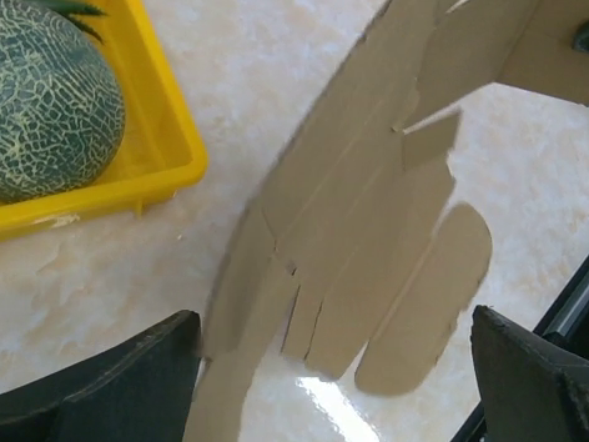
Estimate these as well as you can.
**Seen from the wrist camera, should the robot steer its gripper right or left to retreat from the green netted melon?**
right

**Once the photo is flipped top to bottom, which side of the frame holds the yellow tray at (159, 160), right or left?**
left

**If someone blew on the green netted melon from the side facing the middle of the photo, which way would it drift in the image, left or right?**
left

